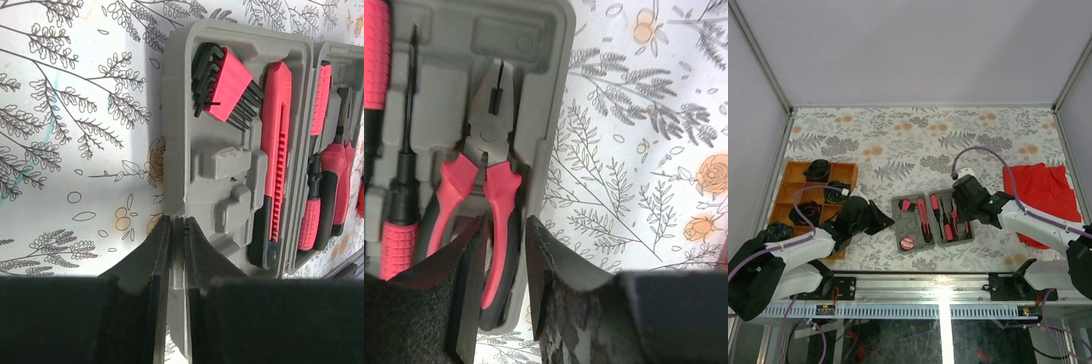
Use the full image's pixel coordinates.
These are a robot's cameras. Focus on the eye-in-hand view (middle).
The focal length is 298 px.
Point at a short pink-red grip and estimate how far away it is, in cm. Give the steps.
Position in the image: (402, 227)
Edge pixels: (381, 249), (413, 252)
Size in pixels = sqrt((413 - 381)^2 + (252 - 249)^2) = 32 px
Actual size: about 1.9 cm
Depth = focal length * actual size / size in pixels = 298 * 1.9 / 32 = 17.7 cm
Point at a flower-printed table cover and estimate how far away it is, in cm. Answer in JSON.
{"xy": [633, 114], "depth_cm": 18.2}
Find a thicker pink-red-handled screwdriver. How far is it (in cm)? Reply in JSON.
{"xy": [364, 61], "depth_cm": 14.6}
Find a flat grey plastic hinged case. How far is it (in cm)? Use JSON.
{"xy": [554, 45], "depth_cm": 15.2}
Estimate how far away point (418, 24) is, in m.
0.15
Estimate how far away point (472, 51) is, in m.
0.16
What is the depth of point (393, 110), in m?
0.16
